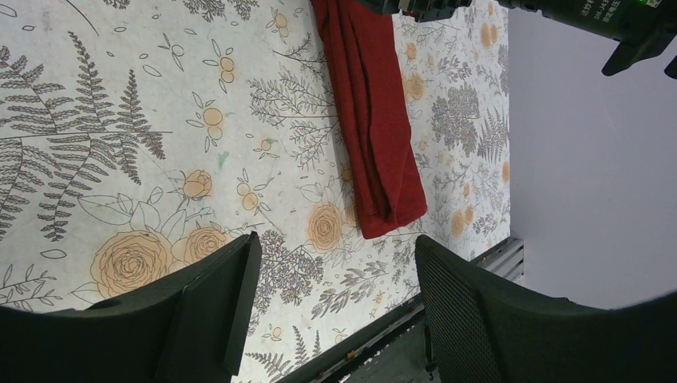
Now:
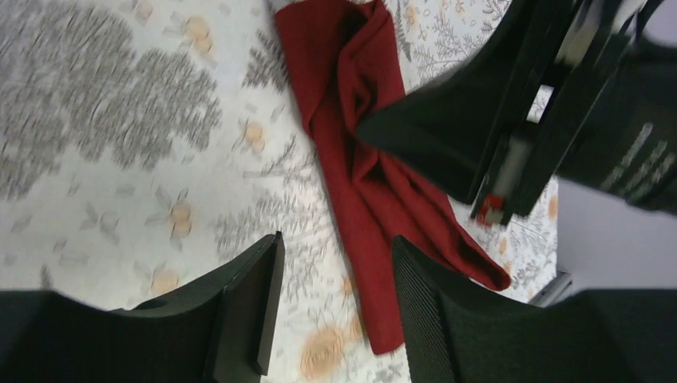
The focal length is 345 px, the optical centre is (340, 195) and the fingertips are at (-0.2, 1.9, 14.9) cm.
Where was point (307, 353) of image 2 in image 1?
[313, 221]
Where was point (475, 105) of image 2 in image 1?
out of view
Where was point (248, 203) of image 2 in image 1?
[275, 76]
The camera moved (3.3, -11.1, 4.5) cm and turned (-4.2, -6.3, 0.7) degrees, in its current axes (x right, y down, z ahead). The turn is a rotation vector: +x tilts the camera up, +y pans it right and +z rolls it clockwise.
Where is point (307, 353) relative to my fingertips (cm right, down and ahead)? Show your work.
Same point in image 1: (313, 221)
Lens distortion: small
With the camera's turn undone = (313, 221) rotated by (4.2, 6.3, -0.7) degrees = (351, 196)
Parallax in y = 196 - 353 = -157 px
Pixels from centre = 196 - 195 = 1 px
Depth = (focal length × move down - pixels from centre × move ahead) / parallax = (345 × (-11.1) - 1 × 4.5) / (-157) = (-3829.5 - 4.5) / (-157) = -3834 / (-157) = 24.4 cm
Right of the camera = (x - centre x) × depth / focal length = (307 - 340) × 24.4 / 345 = -2.3 cm
Down from the camera = (y - centre y) × depth / focal length = (353 - 195) × 24.4 / 345 = 11.2 cm
Offset = (right, down, depth) - fingertips = (-2.3, 11.2, 24.4) - (-0.2, 1.9, 14.9) = (-2.1, 9.3, 9.5) cm
Between the fingers? no
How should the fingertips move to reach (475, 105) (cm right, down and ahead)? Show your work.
Same point in image 1: out of view, so can't triangulate
Estimated depth ≈ 15.2 cm
Right of the camera = (x - centre x) × depth / focal length = (475 - 340) × 15.2 / 345 = 5.9 cm
Down from the camera = (y - centre y) × depth / focal length = (105 - 195) × 15.2 / 345 = -4.0 cm
Offset = (right, down, depth) - fingertips = (5.9, -4.0, 15.2) - (-0.2, 1.9, 14.9) = (6.1, -5.9, 0.3) cm
Between the fingers? no
